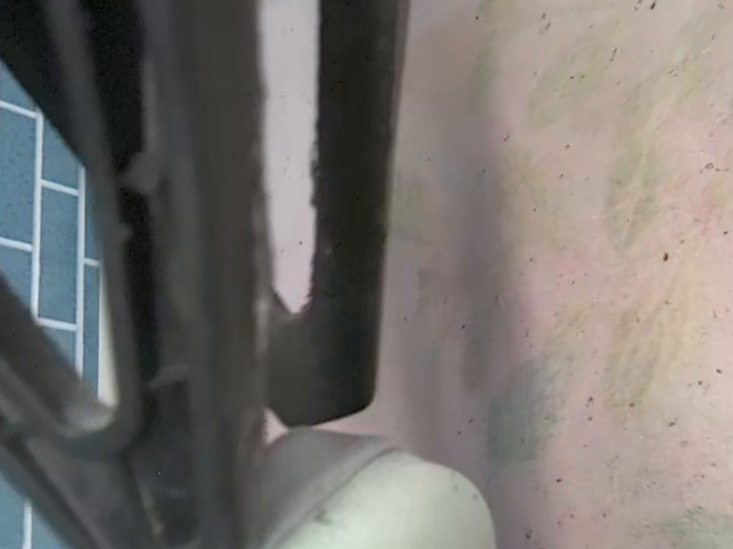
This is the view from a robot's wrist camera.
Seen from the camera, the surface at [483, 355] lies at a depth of 31 cm.
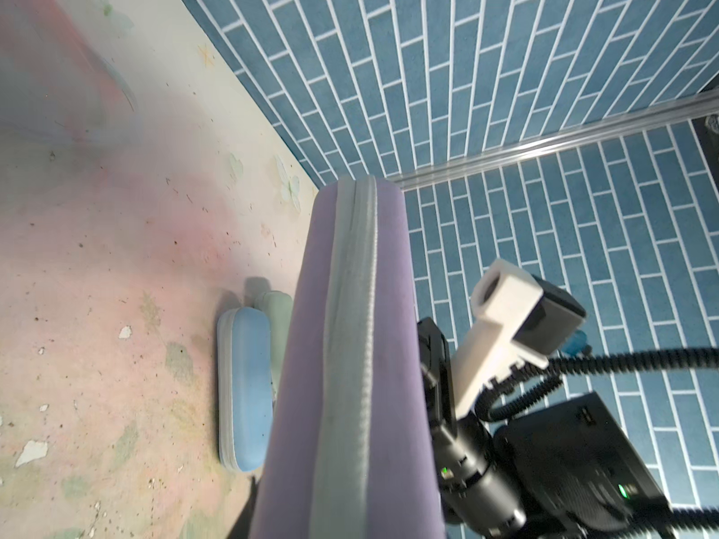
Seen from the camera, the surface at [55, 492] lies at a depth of 18 cm.
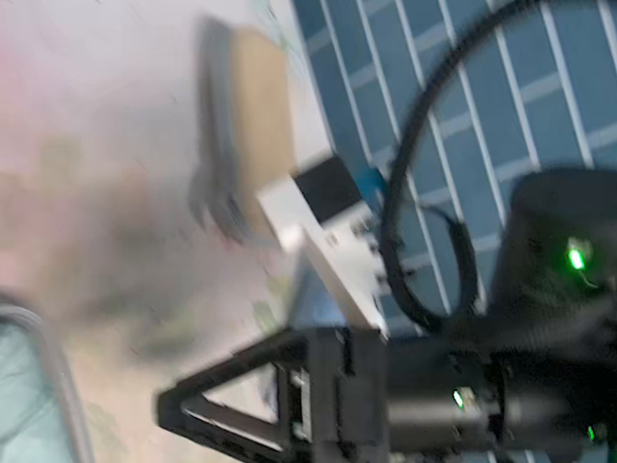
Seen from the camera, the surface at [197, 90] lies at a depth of 47 cm.
